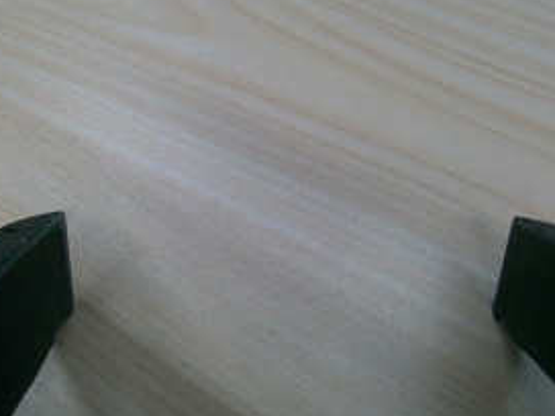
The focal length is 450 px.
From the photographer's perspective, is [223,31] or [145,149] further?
[223,31]

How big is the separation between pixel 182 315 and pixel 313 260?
3.2 cm

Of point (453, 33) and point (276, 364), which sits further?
point (453, 33)

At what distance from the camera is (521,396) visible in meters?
0.096

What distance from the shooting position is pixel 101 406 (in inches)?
3.45

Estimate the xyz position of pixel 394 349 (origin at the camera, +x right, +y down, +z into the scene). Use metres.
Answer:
(0.025, 0.030, 0.098)

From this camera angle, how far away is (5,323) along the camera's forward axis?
6.0 cm

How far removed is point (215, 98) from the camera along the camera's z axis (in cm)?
12.3

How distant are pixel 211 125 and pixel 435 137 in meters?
0.060

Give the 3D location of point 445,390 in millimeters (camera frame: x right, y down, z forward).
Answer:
(34, 37, 95)

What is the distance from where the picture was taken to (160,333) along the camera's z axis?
9.5cm

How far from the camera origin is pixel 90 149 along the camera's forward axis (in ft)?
0.370

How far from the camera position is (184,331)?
0.095 meters

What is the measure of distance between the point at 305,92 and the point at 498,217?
5.9 centimetres

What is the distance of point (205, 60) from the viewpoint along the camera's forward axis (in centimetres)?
12.9

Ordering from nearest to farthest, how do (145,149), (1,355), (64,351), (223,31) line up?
(1,355) < (64,351) < (145,149) < (223,31)

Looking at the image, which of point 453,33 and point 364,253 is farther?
point 453,33

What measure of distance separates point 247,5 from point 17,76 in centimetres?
7.4

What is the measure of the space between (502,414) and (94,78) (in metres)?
0.129

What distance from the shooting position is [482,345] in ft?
0.327

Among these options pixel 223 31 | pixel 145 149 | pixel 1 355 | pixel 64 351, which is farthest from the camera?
pixel 223 31

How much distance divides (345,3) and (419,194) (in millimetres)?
71

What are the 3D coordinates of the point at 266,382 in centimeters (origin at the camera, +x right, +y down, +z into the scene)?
(-0.3, 3.6, 9.3)
